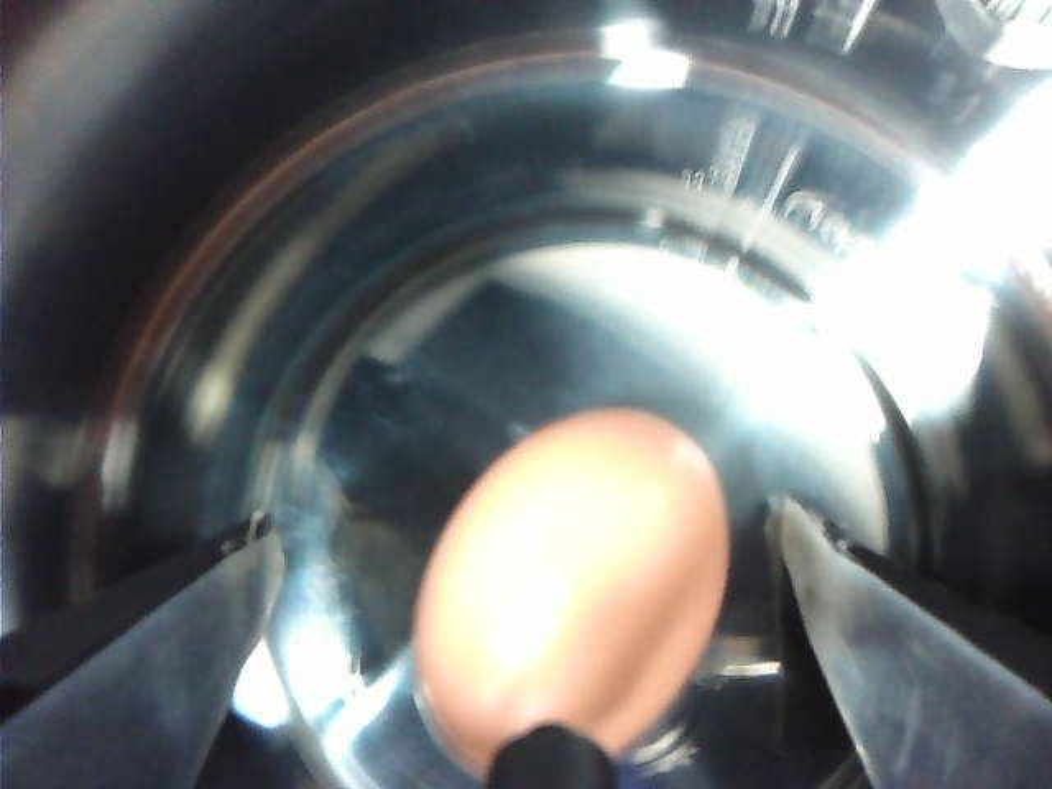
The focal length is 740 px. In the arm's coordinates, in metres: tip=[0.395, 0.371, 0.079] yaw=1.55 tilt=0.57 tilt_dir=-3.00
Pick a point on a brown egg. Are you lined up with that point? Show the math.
Brown egg: at (571, 592)
Spot straight below the gripper: (538, 535)
Gap right in the image ≈ 0.008 m
Gap up in the image ≈ -0.008 m
Image right, in the arm's axes = (cos(yaw), sin(yaw)) = (cos(1.55), sin(1.55)) = (0.021, 1.000)
Image up, in the arm's axes = (-sin(yaw), cos(yaw)) = (-1.000, 0.021)
Move = gap right × image right + gap up × image up = 0.008 × (0.021, 1.000) + (-0.008) × (-1.000, 0.021) = (0.008, 0.008) m
New position = tip + move = (0.395, 0.371) + (0.008, 0.008) = (0.403, 0.379) m
Length of the move = √(0.008² + 0.008²) = 0.011 m
Lined up (within 0.02 m)? 0.011 < 0.02, so yes
